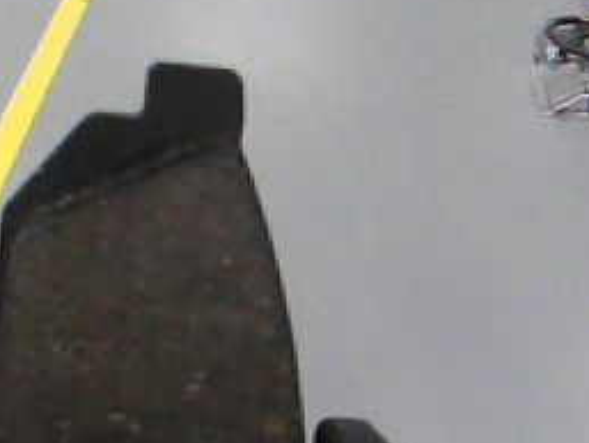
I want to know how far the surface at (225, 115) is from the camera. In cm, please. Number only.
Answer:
14.1
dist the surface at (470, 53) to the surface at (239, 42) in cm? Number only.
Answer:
44.1
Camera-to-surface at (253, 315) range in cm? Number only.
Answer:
12.6
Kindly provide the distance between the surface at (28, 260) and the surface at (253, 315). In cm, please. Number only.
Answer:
2.6
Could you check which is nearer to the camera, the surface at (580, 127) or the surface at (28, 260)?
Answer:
surface at (28, 260)
